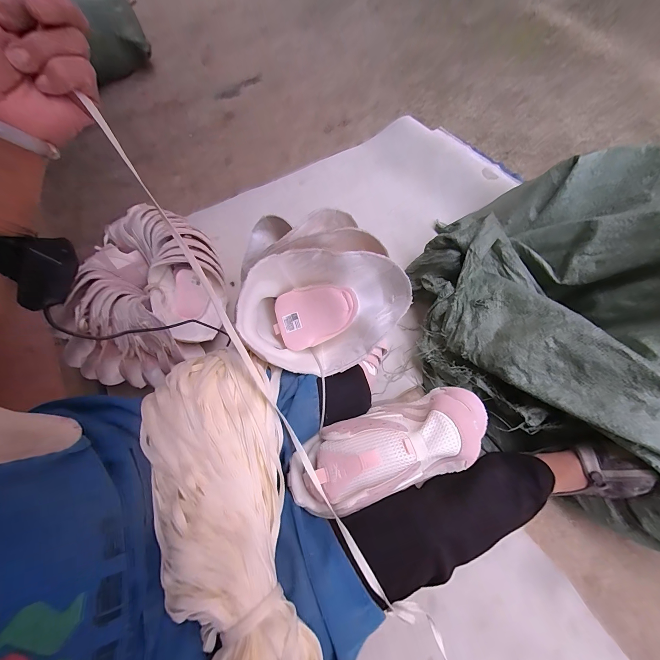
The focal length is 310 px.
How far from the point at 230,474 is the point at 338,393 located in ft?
0.526

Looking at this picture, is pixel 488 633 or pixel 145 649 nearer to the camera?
pixel 145 649

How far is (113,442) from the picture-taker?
1.086 feet

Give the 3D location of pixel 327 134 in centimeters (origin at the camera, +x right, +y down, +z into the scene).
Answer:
(-0.7, -68.0, 106.9)

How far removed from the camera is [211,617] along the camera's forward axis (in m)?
0.253

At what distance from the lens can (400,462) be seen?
34.1 cm

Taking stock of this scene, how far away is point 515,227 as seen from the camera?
73.3 centimetres

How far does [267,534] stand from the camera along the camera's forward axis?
0.312 metres

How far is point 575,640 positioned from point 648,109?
1.522 meters

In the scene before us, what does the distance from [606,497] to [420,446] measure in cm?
42.7

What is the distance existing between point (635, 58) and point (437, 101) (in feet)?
2.556

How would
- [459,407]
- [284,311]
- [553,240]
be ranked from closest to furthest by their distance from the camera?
[459,407], [284,311], [553,240]

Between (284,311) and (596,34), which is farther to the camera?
(596,34)

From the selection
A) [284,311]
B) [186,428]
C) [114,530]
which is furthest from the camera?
[284,311]

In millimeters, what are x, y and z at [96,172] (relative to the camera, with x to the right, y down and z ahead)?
(-848, -573, 1113)

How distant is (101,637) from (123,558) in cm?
4.6

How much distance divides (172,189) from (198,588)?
105.2cm

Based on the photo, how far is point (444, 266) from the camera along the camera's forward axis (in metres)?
0.736

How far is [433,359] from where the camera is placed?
670 millimetres

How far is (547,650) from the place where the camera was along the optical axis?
544 mm

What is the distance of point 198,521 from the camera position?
29.7 cm

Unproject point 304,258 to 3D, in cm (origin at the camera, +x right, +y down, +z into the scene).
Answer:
(-3.3, -9.2, 39.2)

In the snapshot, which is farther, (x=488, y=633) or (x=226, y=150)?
(x=226, y=150)
